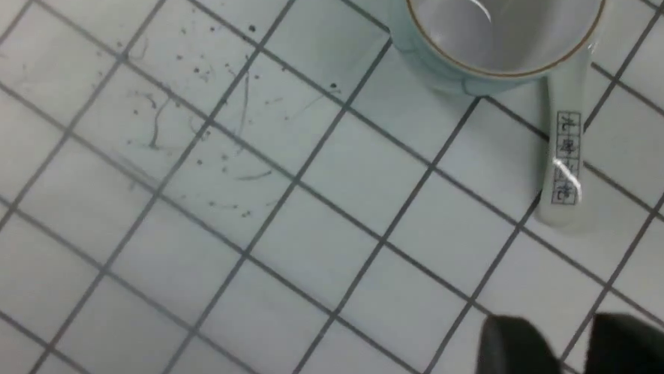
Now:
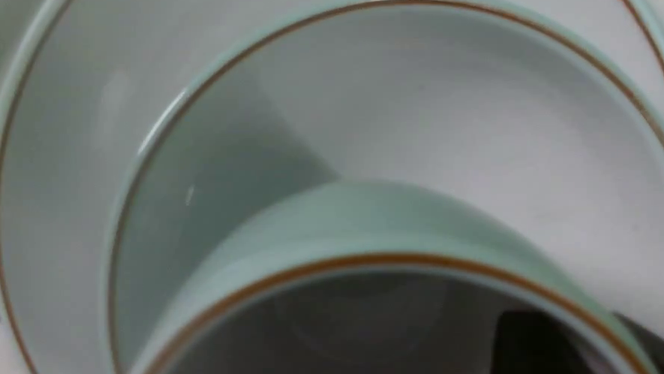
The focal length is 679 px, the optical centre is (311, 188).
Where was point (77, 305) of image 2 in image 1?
out of view
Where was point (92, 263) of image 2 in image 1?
out of view
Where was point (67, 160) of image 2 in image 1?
out of view
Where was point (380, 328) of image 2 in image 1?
out of view
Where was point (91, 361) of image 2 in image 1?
out of view
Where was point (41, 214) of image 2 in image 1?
out of view
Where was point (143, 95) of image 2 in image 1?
out of view
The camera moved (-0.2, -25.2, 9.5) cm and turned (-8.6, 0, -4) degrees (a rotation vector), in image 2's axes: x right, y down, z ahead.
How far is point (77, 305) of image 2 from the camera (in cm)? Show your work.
Match in image 1: out of view, so can't triangulate
Depth ≈ 17.8 cm
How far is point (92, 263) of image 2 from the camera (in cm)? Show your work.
Match in image 1: out of view, so can't triangulate
Depth ≈ 17.9 cm
